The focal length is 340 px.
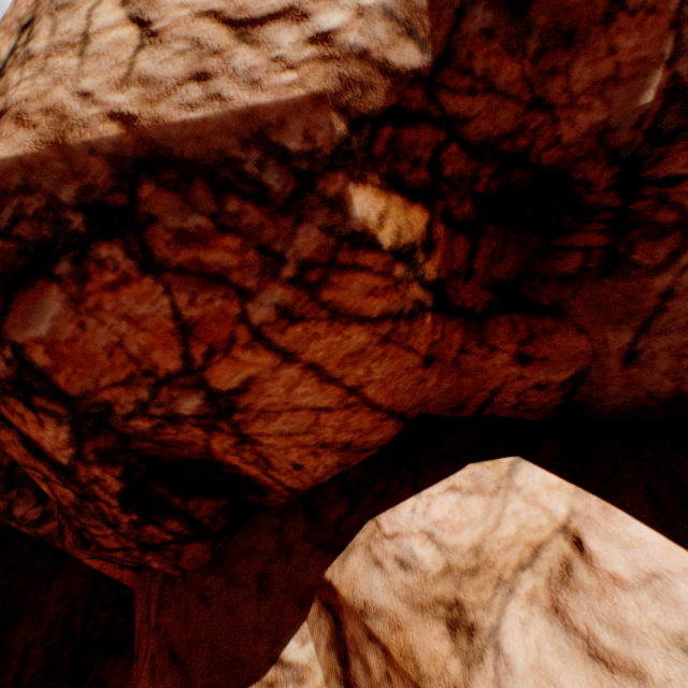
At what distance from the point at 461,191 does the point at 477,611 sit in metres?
4.07

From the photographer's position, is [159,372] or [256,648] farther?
[256,648]

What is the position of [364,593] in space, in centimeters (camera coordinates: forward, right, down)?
(368, 22, 268)

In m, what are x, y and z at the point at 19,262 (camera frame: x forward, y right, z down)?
(3.36, -3.17, -0.79)

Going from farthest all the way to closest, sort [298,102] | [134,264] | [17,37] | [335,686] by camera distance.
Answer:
[17,37] > [335,686] > [134,264] > [298,102]

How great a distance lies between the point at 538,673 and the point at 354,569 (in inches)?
74.5

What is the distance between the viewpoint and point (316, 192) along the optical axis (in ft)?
10.2

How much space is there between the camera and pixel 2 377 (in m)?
3.82

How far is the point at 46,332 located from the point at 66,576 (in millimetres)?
9264

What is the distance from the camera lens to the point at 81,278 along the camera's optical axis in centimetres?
338

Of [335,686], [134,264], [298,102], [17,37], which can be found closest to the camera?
[298,102]

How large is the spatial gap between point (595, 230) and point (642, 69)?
1530mm

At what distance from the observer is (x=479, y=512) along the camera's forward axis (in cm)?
362

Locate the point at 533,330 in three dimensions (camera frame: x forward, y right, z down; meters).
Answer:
(4.17, 2.30, -0.16)

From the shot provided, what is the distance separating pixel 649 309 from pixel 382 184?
10.6ft

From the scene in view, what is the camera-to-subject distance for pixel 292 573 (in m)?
4.51

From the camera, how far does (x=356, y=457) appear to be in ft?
15.4

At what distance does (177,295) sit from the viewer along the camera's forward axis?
11.2 feet

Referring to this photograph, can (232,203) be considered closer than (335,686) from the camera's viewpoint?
Yes

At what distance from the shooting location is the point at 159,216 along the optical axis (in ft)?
10.5

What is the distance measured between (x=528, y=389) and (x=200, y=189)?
4.32 m

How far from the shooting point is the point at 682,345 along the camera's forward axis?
12.3ft

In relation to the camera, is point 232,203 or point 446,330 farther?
point 446,330
